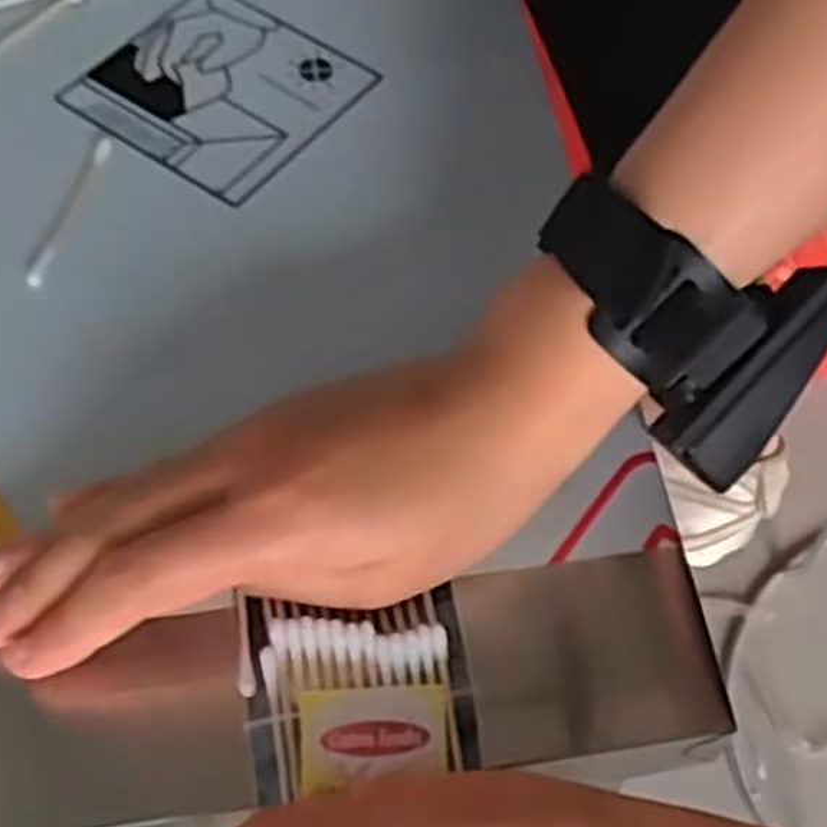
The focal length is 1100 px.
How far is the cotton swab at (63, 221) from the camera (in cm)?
38.6
